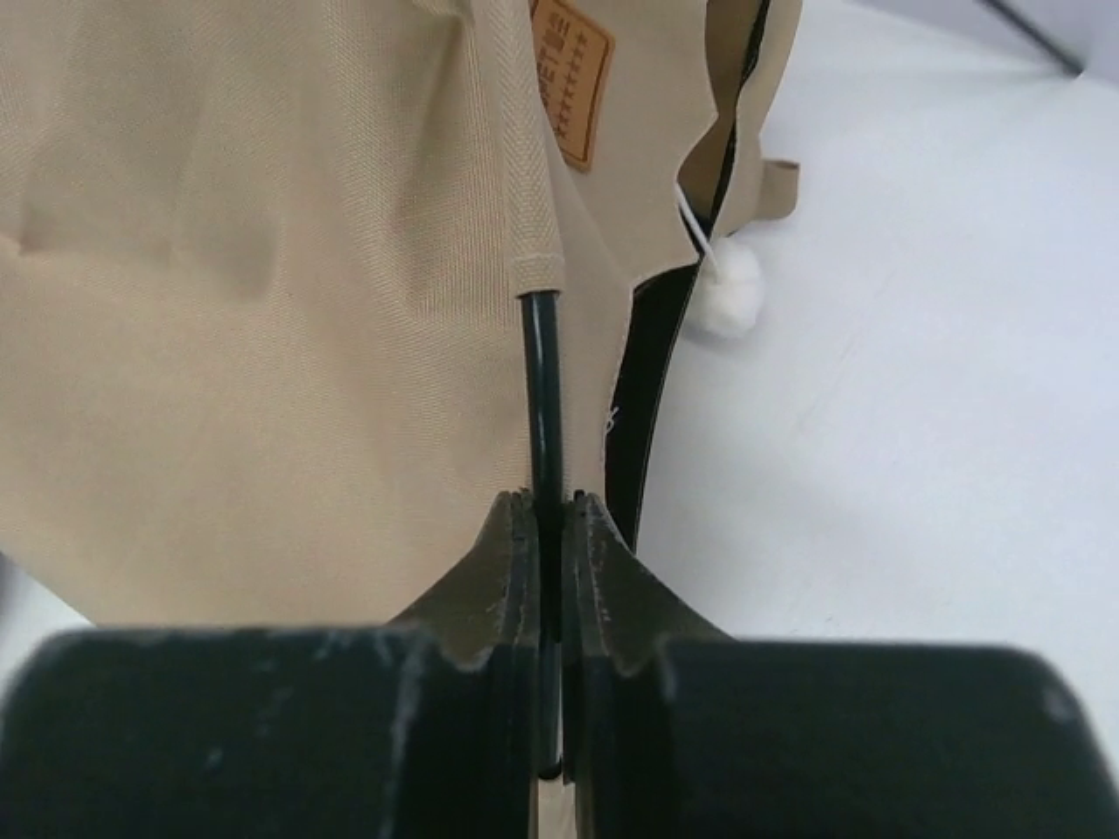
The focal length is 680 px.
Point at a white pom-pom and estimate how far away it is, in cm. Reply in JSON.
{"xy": [728, 296], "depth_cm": 38.1}
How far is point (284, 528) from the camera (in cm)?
20.0
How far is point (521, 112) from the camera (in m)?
0.11
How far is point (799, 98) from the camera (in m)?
0.41
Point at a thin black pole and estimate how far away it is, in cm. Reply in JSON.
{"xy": [1039, 39], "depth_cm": 38.5}
